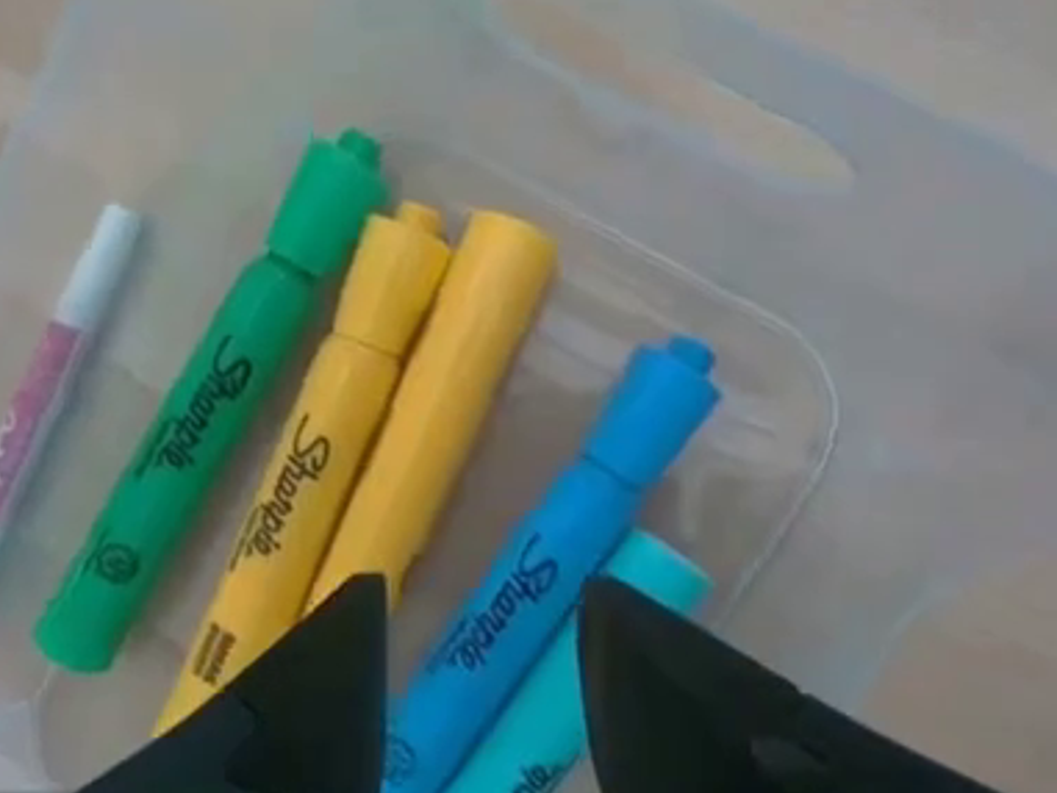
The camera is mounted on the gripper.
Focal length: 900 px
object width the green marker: 2cm
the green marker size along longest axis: 13cm
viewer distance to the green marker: 19cm
